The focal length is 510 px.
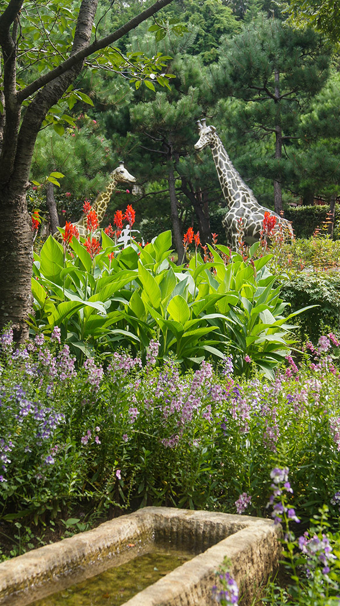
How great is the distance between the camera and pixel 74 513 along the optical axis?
2.39 m

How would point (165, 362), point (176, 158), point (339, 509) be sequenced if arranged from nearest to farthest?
point (339, 509)
point (165, 362)
point (176, 158)

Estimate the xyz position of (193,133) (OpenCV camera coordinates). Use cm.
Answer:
(87, -610, 1869)

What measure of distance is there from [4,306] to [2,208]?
60 cm

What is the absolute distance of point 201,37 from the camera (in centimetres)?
2845

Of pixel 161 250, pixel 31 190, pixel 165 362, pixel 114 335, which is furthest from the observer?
pixel 31 190

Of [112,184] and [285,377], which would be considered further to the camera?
[112,184]

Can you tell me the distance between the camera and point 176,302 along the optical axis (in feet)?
11.6

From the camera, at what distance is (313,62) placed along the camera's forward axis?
49.3 ft

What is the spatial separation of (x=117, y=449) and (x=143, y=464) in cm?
15

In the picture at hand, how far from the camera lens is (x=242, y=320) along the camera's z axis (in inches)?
164

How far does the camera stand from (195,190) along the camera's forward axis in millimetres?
19826

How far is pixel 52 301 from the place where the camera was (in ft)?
13.1

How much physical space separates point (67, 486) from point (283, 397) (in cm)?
121

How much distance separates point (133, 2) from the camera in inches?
1268

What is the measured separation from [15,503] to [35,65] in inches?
138

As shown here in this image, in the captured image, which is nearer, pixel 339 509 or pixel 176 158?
pixel 339 509

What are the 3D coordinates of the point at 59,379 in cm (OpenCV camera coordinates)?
(-55, 38, 254)

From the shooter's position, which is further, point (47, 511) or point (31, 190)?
point (31, 190)

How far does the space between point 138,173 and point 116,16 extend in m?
13.5

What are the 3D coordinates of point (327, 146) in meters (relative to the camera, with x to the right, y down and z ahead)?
(4.81, -4.77, 15.74)

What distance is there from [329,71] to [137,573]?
15939 mm

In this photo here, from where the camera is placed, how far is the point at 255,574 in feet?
5.83
